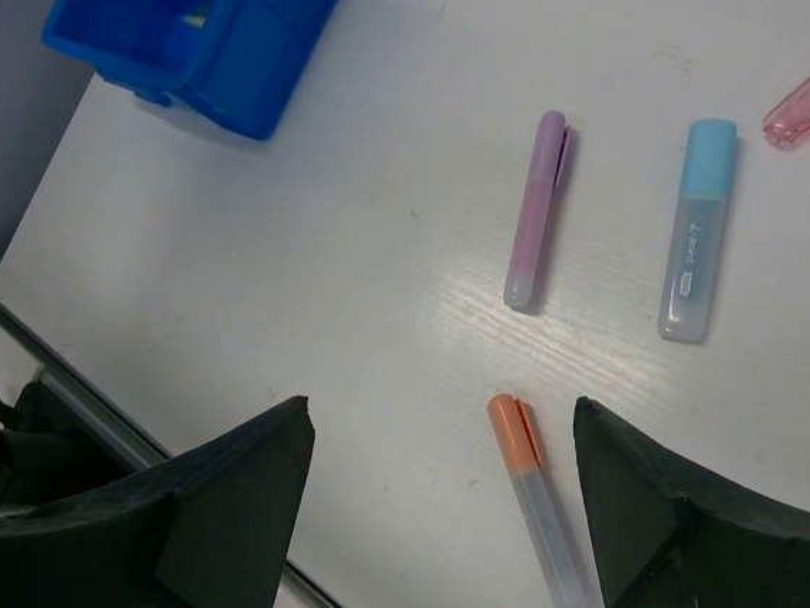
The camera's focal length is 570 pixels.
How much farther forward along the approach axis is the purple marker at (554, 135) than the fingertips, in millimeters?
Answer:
~220 millimeters
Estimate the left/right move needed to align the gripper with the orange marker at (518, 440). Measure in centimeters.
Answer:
right 3.5 centimeters
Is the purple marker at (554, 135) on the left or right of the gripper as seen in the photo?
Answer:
right
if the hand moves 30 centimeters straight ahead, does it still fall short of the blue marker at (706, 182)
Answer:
no
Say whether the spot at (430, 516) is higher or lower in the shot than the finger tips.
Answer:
lower
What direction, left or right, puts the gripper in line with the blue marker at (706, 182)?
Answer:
right
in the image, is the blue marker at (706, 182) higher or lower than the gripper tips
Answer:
higher
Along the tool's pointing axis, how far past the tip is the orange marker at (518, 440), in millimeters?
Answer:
~72 millimeters
